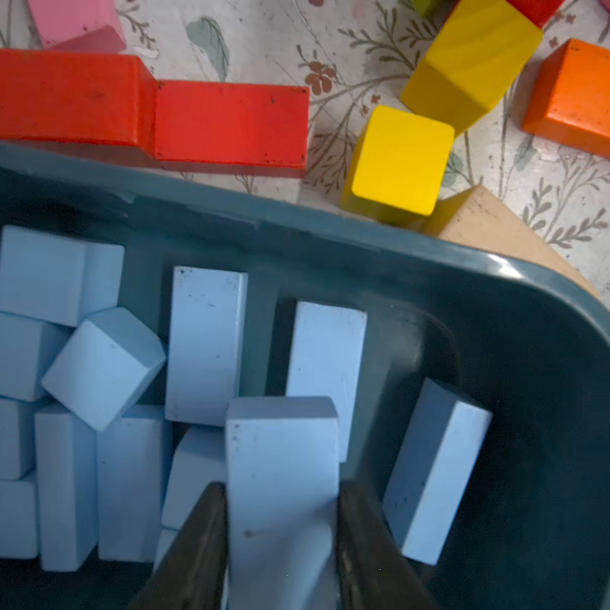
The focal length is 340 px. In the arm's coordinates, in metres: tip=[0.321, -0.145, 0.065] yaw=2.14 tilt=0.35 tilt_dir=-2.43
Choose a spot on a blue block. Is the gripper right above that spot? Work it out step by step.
Blue block: pixel (449, 424)
Spot straight below the gripper: (298, 409)
Gap right in the image ≈ 0.057 m
Gap up in the image ≈ 0.002 m
Image right, in the arm's axes = (cos(yaw), sin(yaw)) = (cos(2.14), sin(2.14)) = (-0.539, 0.842)
Image up, in the arm's axes = (-sin(yaw), cos(yaw)) = (-0.842, -0.539)
Move = gap right × image right + gap up × image up = 0.057 × (-0.539, 0.842) + 0.002 × (-0.842, -0.539) = (-0.032, 0.047) m
Target = tip + move = (0.321, -0.145) + (-0.032, 0.047) = (0.289, -0.098) m
Distance to move = √((-0.032)² + 0.047²) = 0.057 m
Lined up (within 0.02 m)? 0.057 ≥ 0.02, so no
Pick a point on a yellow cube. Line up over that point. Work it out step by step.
Yellow cube: pixel (483, 47)
Spot straight below the gripper: (298, 409)
Gap right in the image ≈ 0.063 m
Gap up in the image ≈ 0.127 m
Image right, in the arm's axes = (cos(yaw), sin(yaw)) = (cos(2.14), sin(2.14)) = (-0.539, 0.842)
Image up, in the arm's axes = (-sin(yaw), cos(yaw)) = (-0.842, -0.539)
Move = gap right × image right + gap up × image up = 0.063 × (-0.539, 0.842) + 0.127 × (-0.842, -0.539) = (-0.141, -0.015) m
Target = tip + move = (0.321, -0.145) + (-0.141, -0.015) = (0.180, -0.160) m
Distance to move = √((-0.141)² + (-0.015)²) = 0.142 m
Lined up to begin with (within 0.02 m)? 0.142 ≥ 0.02, so no
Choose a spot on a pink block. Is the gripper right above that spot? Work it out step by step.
Pink block: pixel (80, 26)
Spot straight below the gripper: (298, 409)
Gap right in the image ≈ -0.082 m
Gap up in the image ≈ 0.143 m
Image right, in the arm's axes = (cos(yaw), sin(yaw)) = (cos(2.14), sin(2.14)) = (-0.539, 0.842)
Image up, in the arm's axes = (-sin(yaw), cos(yaw)) = (-0.842, -0.539)
Move = gap right × image right + gap up × image up = -0.082 × (-0.539, 0.842) + 0.143 × (-0.842, -0.539) = (-0.076, -0.146) m
Target = tip + move = (0.321, -0.145) + (-0.076, -0.146) = (0.245, -0.291) m
Distance to move = √((-0.076)² + (-0.146)²) = 0.165 m
Lined up (within 0.02 m)? 0.165 ≥ 0.02, so no
